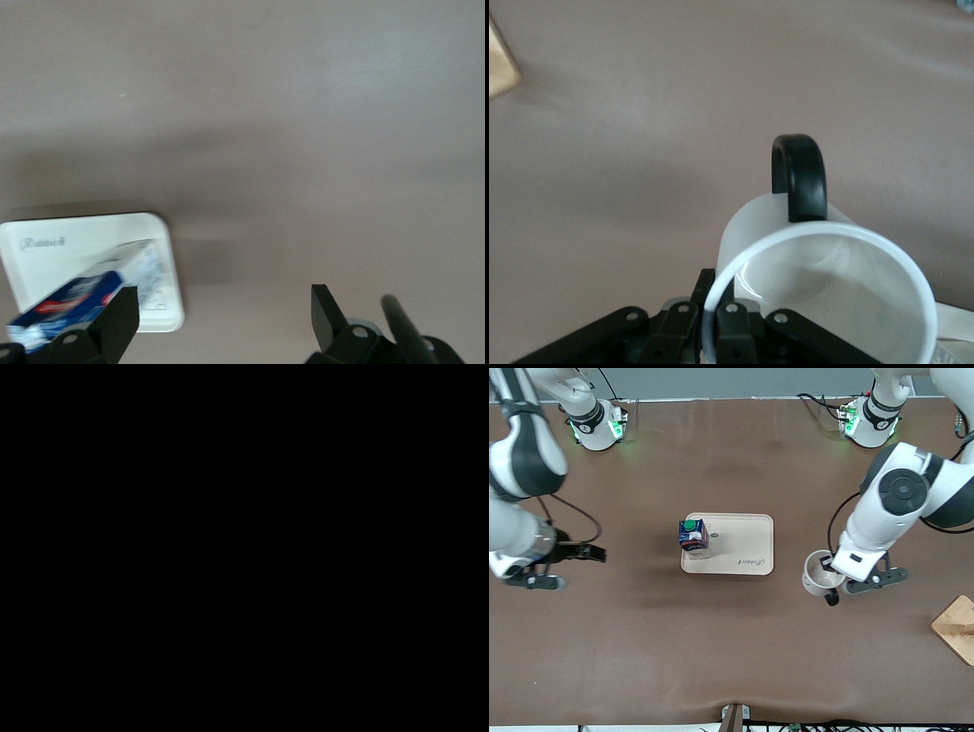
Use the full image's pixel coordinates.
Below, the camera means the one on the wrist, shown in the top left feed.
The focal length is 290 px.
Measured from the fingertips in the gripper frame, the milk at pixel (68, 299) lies 18.3 cm left, 8.7 cm down and 15.1 cm forward.
